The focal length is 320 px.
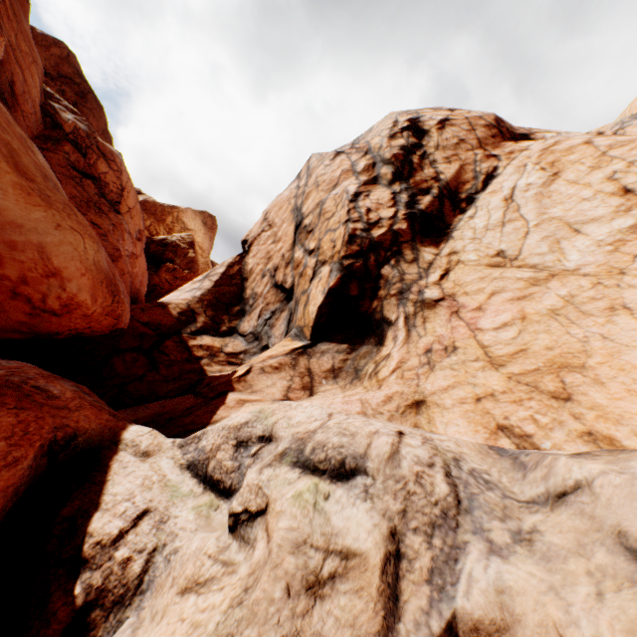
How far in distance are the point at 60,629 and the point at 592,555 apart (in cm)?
570

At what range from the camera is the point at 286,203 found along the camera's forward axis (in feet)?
69.9

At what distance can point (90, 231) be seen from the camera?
10383 mm

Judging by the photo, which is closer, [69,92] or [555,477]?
[555,477]

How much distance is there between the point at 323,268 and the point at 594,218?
10.1 m

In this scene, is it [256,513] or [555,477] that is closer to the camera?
[555,477]

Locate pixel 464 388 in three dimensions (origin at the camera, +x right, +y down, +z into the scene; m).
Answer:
(3.74, 1.80, 8.18)

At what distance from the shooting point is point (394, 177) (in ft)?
52.9

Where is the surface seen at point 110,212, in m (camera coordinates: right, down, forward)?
(-15.28, -7.81, 23.45)

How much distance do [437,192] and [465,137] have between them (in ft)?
15.2

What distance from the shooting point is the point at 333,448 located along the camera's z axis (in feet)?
11.2

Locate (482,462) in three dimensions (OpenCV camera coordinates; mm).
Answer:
(1676, 1472, 3260)

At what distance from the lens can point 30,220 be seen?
863cm

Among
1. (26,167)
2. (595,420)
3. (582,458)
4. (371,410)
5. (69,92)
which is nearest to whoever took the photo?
(582,458)

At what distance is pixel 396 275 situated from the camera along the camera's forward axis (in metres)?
12.7

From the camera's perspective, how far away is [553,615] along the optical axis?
1.70 m

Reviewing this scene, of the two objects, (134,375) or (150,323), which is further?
(150,323)

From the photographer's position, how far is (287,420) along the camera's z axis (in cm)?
533

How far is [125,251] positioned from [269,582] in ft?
88.6

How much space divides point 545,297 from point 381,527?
9.78m

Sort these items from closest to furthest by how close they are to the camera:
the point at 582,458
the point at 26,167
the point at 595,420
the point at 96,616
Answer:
1. the point at 582,458
2. the point at 96,616
3. the point at 595,420
4. the point at 26,167

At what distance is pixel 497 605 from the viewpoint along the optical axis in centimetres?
198

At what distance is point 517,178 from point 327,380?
1246 centimetres
